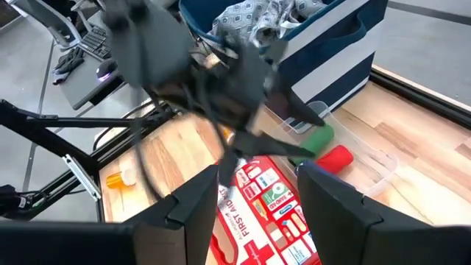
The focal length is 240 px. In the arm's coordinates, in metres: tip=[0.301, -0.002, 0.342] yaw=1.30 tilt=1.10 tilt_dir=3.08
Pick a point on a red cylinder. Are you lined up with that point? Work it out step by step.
Red cylinder: pixel (335, 156)
Going straight down, the gripper lands: below the image
Gap right in the image ≈ 0.058 m
Gap up in the image ≈ 0.194 m
Image right, in the arm's axes = (cos(yaw), sin(yaw)) = (cos(1.30), sin(1.30)) = (0.267, 0.964)
Image up, in the arm's axes = (-sin(yaw), cos(yaw)) = (-0.964, 0.267)
Move = gap right × image right + gap up × image up = 0.058 × (0.267, 0.964) + 0.194 × (-0.964, 0.267) = (-0.172, 0.108) m
Goal = tip + move = (0.301, -0.002) + (-0.172, 0.108) = (0.129, 0.106) m
Length of the move = √((-0.172)² + 0.108²) = 0.203 m
Lined up (within 0.02 m)? 0.203 ≥ 0.02, so no
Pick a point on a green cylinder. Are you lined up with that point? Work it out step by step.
Green cylinder: pixel (318, 140)
Going straight down, the gripper lands: below the image
Gap right in the image ≈ 0.038 m
Gap up in the image ≈ 0.240 m
Image right, in the arm's axes = (cos(yaw), sin(yaw)) = (cos(1.30), sin(1.30)) = (0.267, 0.964)
Image up, in the arm's axes = (-sin(yaw), cos(yaw)) = (-0.964, 0.267)
Move = gap right × image right + gap up × image up = 0.038 × (0.267, 0.964) + 0.240 × (-0.964, 0.267) = (-0.221, 0.101) m
Goal = tip + move = (0.301, -0.002) + (-0.221, 0.101) = (0.080, 0.099) m
Length of the move = √((-0.221)² + 0.101²) = 0.243 m
Lined up (within 0.02 m)? 0.243 ≥ 0.02, so no
